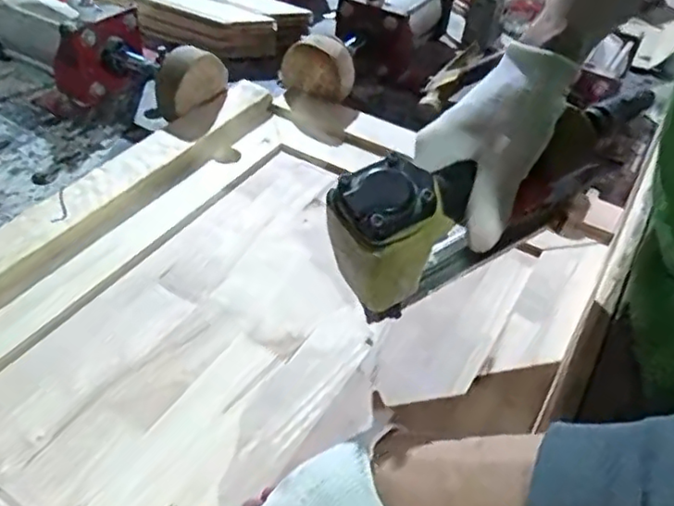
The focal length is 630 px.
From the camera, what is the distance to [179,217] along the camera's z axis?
640mm

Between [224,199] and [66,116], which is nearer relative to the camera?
[224,199]

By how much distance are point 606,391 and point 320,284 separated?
272 millimetres

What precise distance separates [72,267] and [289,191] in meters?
0.238

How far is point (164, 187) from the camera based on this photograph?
25.97 inches

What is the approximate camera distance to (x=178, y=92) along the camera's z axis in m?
0.708

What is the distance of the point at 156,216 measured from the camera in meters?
0.633

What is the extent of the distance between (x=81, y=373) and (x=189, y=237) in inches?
7.08

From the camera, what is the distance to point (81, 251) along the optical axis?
1.894 feet

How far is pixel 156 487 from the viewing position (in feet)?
1.418

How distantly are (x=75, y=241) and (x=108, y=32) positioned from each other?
32.8 centimetres

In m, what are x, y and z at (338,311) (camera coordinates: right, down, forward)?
(0.001, 0.053, 0.570)

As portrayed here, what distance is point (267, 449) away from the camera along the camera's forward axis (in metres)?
0.462

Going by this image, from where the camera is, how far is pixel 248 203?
671 millimetres

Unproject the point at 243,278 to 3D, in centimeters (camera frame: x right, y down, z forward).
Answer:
(-9.0, 2.4, 59.3)

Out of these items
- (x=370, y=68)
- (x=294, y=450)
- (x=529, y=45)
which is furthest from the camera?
(x=370, y=68)

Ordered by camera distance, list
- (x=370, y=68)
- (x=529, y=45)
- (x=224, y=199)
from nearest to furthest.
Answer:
(x=529, y=45), (x=224, y=199), (x=370, y=68)

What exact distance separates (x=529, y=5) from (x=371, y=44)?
0.882ft

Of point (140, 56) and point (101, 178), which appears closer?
point (101, 178)

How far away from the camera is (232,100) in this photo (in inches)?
29.99

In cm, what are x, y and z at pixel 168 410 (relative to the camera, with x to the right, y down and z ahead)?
(-12.9, 12.0, 47.6)

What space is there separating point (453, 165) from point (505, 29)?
67.9cm

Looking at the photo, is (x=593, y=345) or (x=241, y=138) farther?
(x=241, y=138)
